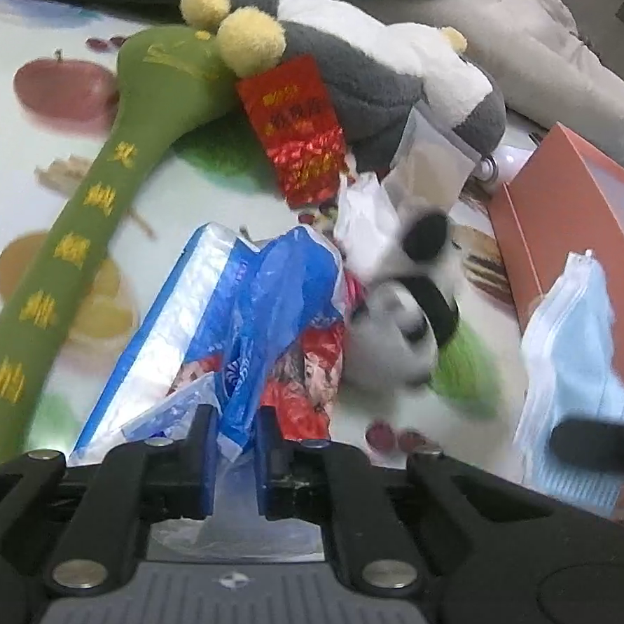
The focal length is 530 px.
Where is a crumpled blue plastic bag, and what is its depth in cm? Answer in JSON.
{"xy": [273, 304], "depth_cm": 17.3}
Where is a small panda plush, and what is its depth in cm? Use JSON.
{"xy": [405, 312], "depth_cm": 24.9}
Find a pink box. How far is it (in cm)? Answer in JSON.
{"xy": [608, 221], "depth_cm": 31.2}
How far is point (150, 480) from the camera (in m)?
0.094
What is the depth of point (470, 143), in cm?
42.8
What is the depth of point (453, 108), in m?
0.405
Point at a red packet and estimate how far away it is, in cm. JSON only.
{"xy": [297, 130], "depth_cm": 34.4}
